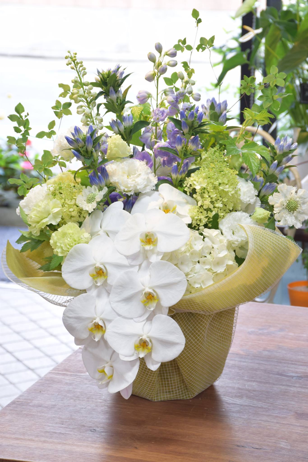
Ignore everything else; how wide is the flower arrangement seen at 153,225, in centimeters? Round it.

around 39 centimeters

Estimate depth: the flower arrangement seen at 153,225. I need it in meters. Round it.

around 0.97 meters

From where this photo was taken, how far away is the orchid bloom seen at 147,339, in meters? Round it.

around 0.95 meters

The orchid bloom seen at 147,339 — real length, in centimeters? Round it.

around 10 centimeters

